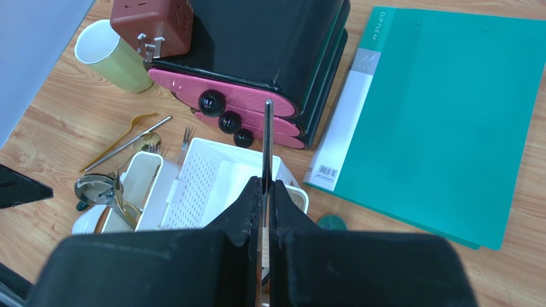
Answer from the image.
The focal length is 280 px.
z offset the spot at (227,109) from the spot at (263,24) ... 7cm
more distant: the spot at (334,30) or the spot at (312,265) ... the spot at (334,30)
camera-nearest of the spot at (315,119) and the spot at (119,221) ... the spot at (119,221)
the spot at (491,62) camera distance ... 38cm
